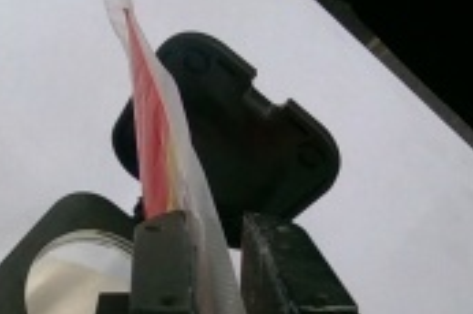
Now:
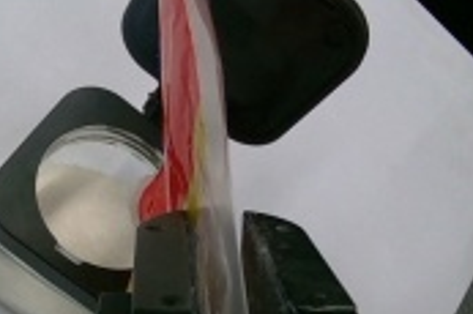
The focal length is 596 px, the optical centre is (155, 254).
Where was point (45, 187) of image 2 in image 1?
[35, 290]
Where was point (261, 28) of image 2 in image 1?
[240, 147]
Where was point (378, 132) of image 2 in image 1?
[373, 219]
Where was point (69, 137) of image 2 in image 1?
[62, 240]
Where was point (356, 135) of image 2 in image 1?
[351, 222]
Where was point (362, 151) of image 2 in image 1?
[357, 238]
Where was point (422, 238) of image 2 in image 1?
out of view
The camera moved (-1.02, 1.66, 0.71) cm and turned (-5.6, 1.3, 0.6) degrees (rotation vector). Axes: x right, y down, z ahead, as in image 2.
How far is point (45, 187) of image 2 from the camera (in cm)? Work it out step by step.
In image 1: (35, 290)
Lens distortion: small
With the camera's turn undone = (35, 290) rotated by (5.6, -1.3, -0.6) degrees = (21, 233)
Parallax in y = 233 - 187 = 46 px
Pixels from centre = 233 - 254 = -21 px
Depth = (focal length * move down - pixels from centre * move ahead) / parallax = (596 * 1.66 - (-21) * 0.71) / 46 = (989.36 - (-14.91)) / 46 = 1004.27 / 46 = 21.8 cm
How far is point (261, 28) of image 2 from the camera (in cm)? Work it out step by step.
In image 1: (240, 147)
Lens distortion: small
With the camera's turn undone = (240, 147) rotated by (5.6, -1.3, -0.6) degrees = (227, 85)
Parallax in y = 85 - 28 = 57 px
Pixels from centre = 85 - 254 = -169 px
Depth = (focal length * move down - pixels from centre * move ahead) / parallax = (596 * 1.66 - (-169) * 0.71) / 57 = (989.36 - (-119.99)) / 57 = 1109.35 / 57 = 19.5 cm
